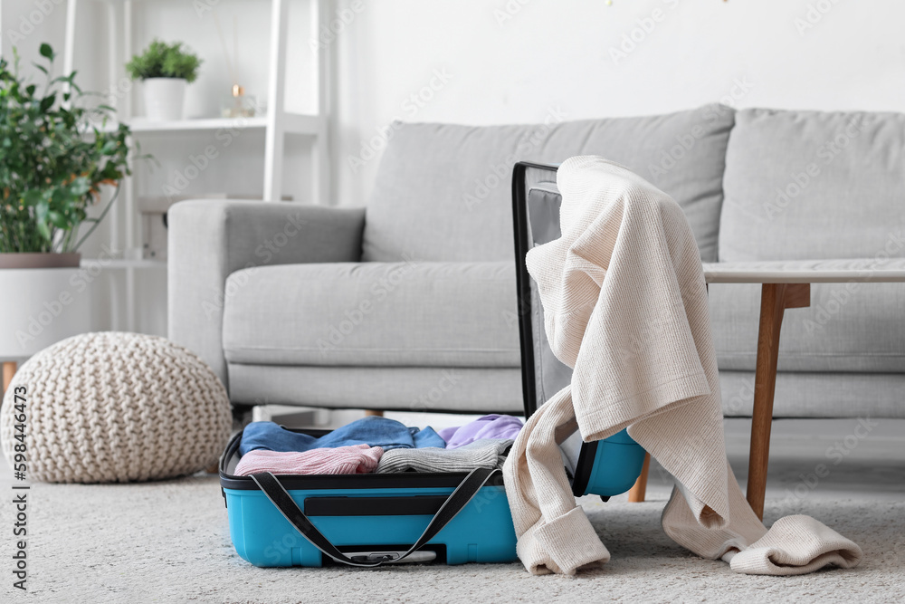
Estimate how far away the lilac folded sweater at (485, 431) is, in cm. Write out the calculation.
Edges: (439, 435), (523, 423)
Physical size: about 16.8 cm
Size in the image = sqrt((523 - 439)^2 + (435 - 423)^2) = 85 px
Focal length: about 2040 px
Distance = focal length * physical size / size in the image = 2040 * 16.8 / 85 = 403.2 cm
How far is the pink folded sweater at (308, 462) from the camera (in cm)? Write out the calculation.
Edges: (237, 465), (380, 458)
Physical size: about 26.6 cm
Size in the image = sqrt((380 - 237)^2 + (465 - 458)^2) = 143 px
Distance = focal length * physical size / size in the image = 2040 * 26.6 / 143 = 379.5 cm
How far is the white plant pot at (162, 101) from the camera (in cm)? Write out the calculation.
Edges: (142, 84), (188, 84)
Physical size: about 13.4 cm
Size in the image = 188 - 142 = 46 px
Distance = focal length * physical size / size in the image = 2040 * 13.4 / 46 = 594.3 cm
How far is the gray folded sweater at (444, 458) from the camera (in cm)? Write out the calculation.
Edges: (376, 468), (506, 453)
Physical size: about 24.3 cm
Size in the image = sqrt((506 - 376)^2 + (468 - 453)^2) = 131 px
Distance = focal length * physical size / size in the image = 2040 * 24.3 / 131 = 378.4 cm
